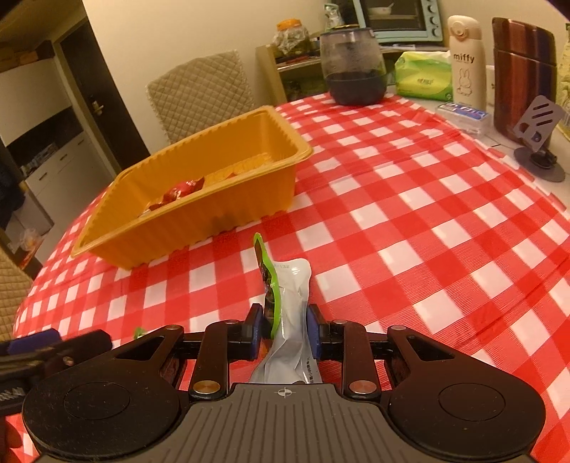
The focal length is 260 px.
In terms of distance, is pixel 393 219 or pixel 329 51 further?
pixel 329 51

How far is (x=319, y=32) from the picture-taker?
3.378ft

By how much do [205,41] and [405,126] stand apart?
3.902ft

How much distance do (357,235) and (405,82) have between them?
1.469 ft

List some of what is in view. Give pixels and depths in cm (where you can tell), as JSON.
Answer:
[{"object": "phone stand", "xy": [539, 142]}, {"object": "orange tray", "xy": [200, 220], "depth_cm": 25.4}, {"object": "green tissue pack", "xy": [424, 75], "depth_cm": 41.3}, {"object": "white miffy bottle", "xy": [466, 60], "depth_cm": 28.1}, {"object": "brown canister", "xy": [523, 75]}, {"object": "dark glass jar", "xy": [352, 67]}]

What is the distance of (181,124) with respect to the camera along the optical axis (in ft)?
3.40

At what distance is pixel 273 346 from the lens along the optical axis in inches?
4.74

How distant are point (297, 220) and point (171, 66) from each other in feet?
4.28

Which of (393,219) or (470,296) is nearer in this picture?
(470,296)

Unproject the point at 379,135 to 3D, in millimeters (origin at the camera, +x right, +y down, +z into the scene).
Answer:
(139, -162, 349)

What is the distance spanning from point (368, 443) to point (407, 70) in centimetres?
61.7

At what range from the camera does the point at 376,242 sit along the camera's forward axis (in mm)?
217

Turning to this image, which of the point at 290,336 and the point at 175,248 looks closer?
the point at 290,336

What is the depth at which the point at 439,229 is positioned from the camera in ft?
0.68

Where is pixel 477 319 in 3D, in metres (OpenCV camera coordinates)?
(0.132, 0.050, 0.142)

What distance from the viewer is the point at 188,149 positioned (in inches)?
14.66

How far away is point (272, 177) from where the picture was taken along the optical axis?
0.762ft

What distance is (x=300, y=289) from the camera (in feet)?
0.46
